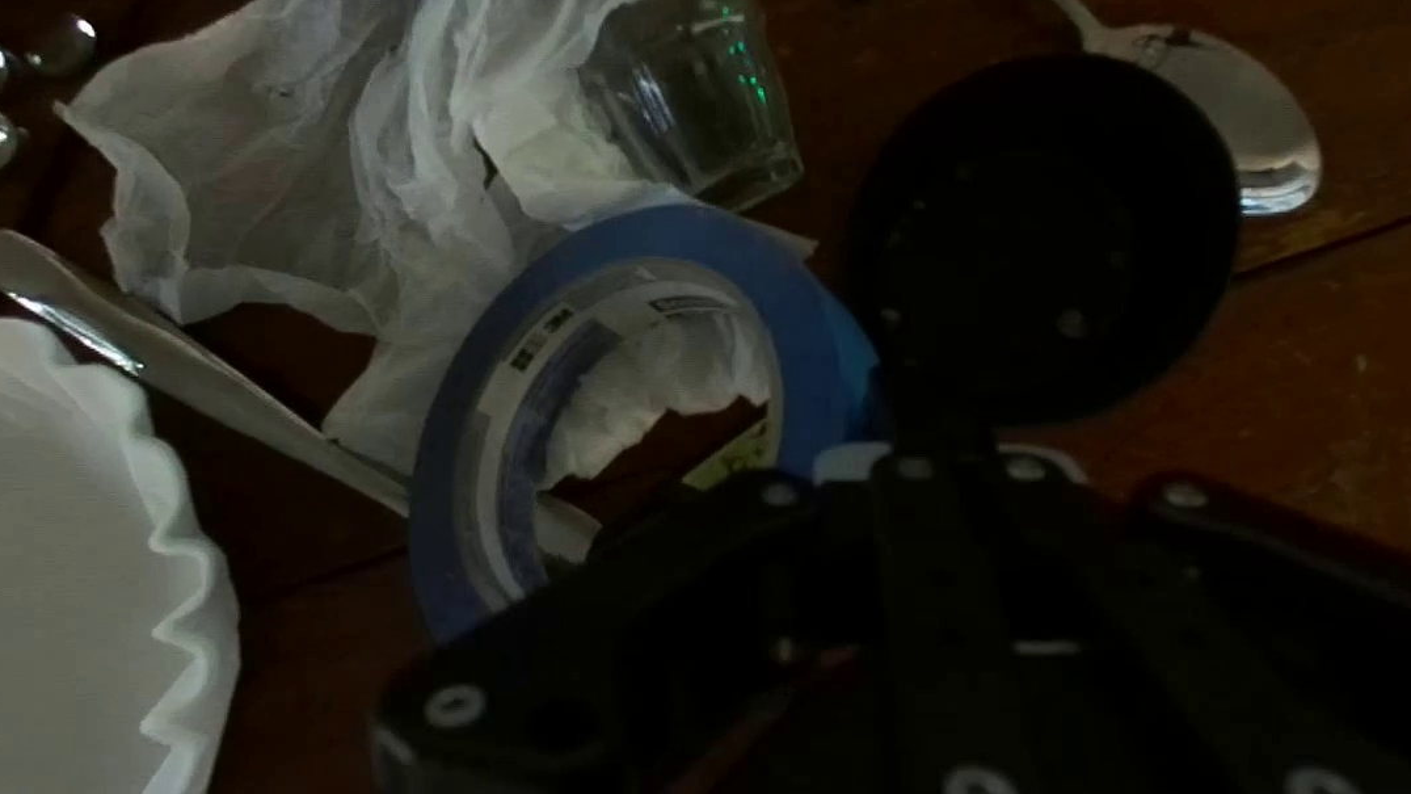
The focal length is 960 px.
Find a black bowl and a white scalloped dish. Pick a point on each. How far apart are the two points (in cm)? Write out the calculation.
Black bowl: at (1040, 246), depth ~ 23.4 cm
White scalloped dish: at (7, 561), depth ~ 23.9 cm
Offset across the image ~ 26.7 cm
Depth offset = 23.9 - 23.4 = 0.5 cm
Total distance = sqrt(offset across the image**2 + depth offset**2) = sqrt(26.7**2 + 0.5**2) = 26.7 cm
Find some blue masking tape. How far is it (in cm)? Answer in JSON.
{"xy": [813, 345], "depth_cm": 16.7}
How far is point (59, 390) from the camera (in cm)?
23.6
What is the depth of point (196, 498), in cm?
25.0
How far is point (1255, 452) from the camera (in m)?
0.241
